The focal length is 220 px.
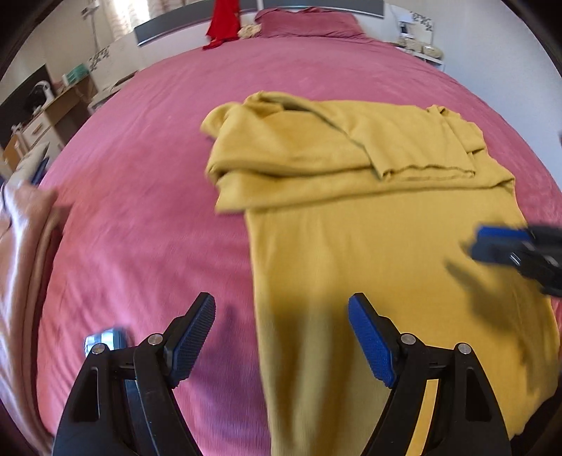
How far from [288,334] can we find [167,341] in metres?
0.076

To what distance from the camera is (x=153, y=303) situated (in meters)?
0.137

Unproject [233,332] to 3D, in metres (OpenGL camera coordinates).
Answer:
(-0.031, -0.060, -0.128)

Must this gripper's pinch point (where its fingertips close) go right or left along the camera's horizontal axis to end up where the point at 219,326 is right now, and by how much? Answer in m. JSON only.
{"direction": "left", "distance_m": 0.040}

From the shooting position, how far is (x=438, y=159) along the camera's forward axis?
17.0 centimetres

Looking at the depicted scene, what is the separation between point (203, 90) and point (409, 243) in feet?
1.245

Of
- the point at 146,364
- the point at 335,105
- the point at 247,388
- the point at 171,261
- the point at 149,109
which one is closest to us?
the point at 146,364

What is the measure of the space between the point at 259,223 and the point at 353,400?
139 millimetres

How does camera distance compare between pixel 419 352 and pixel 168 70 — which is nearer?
pixel 419 352

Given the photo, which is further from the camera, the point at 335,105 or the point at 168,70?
the point at 168,70

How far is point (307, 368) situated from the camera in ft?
0.373

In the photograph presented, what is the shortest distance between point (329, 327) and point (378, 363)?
0.057 m

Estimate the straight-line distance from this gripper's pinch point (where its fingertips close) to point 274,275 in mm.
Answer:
16

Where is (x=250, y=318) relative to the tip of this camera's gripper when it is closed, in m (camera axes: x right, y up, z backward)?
(-0.020, -0.016, -0.001)

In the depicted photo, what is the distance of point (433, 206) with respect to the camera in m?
0.163

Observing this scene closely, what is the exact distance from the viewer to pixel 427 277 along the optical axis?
0.134m

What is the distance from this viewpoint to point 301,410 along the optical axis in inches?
3.90

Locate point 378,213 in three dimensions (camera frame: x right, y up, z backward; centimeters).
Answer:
(7.8, 2.0, -16.2)

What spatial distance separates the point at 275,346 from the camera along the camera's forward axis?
121 mm

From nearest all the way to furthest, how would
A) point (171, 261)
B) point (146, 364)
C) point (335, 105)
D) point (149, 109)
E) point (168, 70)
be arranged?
1. point (146, 364)
2. point (171, 261)
3. point (335, 105)
4. point (149, 109)
5. point (168, 70)

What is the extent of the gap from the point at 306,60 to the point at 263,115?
0.997 ft

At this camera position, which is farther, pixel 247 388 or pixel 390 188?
pixel 390 188

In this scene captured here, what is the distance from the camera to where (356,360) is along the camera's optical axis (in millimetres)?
113

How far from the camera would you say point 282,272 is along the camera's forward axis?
0.143 m

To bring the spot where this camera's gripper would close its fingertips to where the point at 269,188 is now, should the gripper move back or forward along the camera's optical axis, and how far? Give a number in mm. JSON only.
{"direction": "forward", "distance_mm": 40}

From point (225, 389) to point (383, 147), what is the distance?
0.753 feet

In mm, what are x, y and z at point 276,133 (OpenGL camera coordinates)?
(-5, 101, -193)
